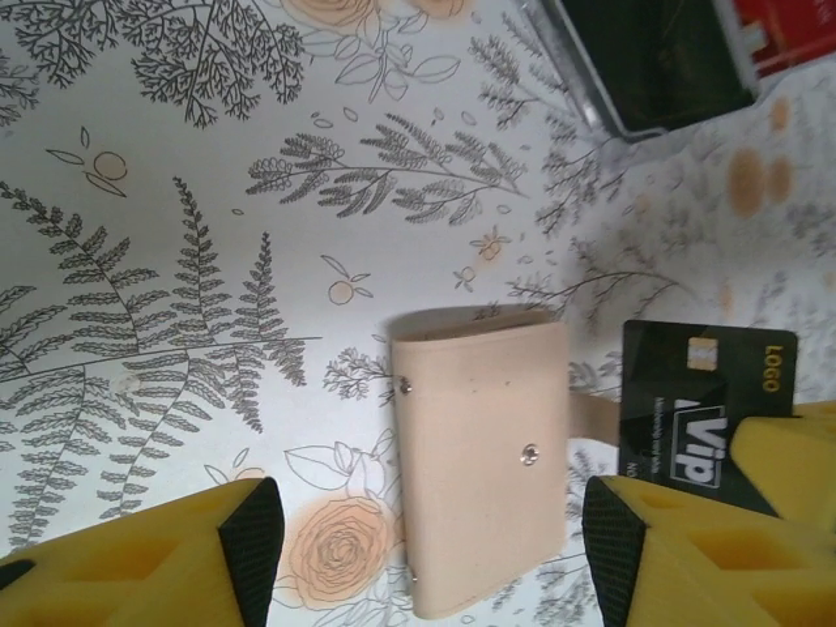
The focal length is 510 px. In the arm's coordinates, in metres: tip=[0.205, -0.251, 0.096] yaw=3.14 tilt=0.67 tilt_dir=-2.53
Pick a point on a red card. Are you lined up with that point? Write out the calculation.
Red card: at (787, 26)
Spot straight below the gripper: (289, 404)
Error right in the picture ≈ 0.167 m
Error up in the picture ≈ 0.128 m
Picture right, in the arm's axes = (cos(yaw), sin(yaw)) = (cos(3.14), sin(3.14)) = (-1.000, 0.002)
Picture up, in the arm's axes = (-sin(yaw), cos(yaw)) = (-0.002, -1.000)
Move = error right * picture right + error up * picture up = 0.167 * (-1.000, 0.002) + 0.128 * (-0.002, -1.000) = (-0.167, -0.128) m
Goal = tip + move = (0.205, -0.251) + (-0.167, -0.128) = (0.038, -0.379) m
Distance to move = sqrt((-0.167)^2 + (-0.128)^2) = 0.210 m
Lined up (within 0.02 m)? 0.210 >= 0.02, so no
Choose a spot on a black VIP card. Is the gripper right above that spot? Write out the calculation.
Black VIP card: at (699, 418)
Spot straight below the gripper: (289, 404)
Error right in the picture ≈ 0.124 m
Error up in the picture ≈ -0.011 m
Picture right, in the arm's axes = (cos(yaw), sin(yaw)) = (cos(3.14), sin(3.14)) = (-1.000, 0.002)
Picture up, in the arm's axes = (-sin(yaw), cos(yaw)) = (-0.002, -1.000)
Move = error right * picture right + error up * picture up = 0.124 * (-1.000, 0.002) + (-0.011) * (-0.002, -1.000) = (-0.124, 0.011) m
Goal = tip + move = (0.205, -0.251) + (-0.124, 0.011) = (0.081, -0.240) m
Distance to move = sqrt((-0.124)^2 + 0.011^2) = 0.124 m
Lined up (within 0.02 m)? 0.124 >= 0.02, so no
